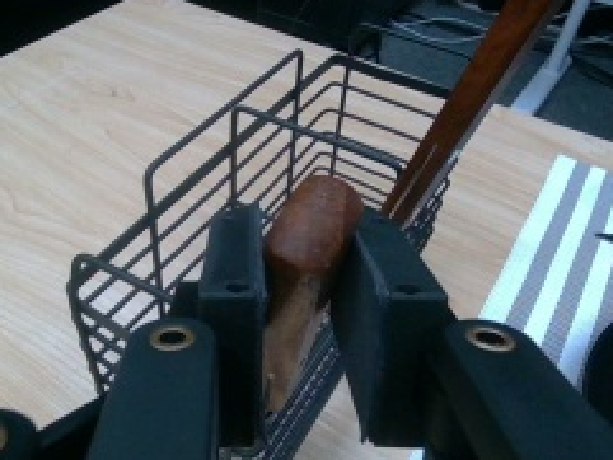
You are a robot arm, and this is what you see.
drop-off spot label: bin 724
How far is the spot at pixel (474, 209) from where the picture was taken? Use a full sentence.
The depth of the spot at pixel (474, 209) is 425 millimeters.
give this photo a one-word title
robotics
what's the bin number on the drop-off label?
the drop-off label says bin 724.
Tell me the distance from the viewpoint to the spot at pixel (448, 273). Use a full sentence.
Measured from the camera, the spot at pixel (448, 273) is 376 millimeters away.
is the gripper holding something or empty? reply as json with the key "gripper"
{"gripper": "holding something"}
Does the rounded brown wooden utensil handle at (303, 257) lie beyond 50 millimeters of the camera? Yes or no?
yes
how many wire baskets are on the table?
just one
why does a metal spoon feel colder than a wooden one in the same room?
metal conducts heat away from your hand faster than wood does.
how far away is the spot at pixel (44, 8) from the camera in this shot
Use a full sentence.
The image puts the spot at pixel (44, 8) at a depth of 1194 millimeters.
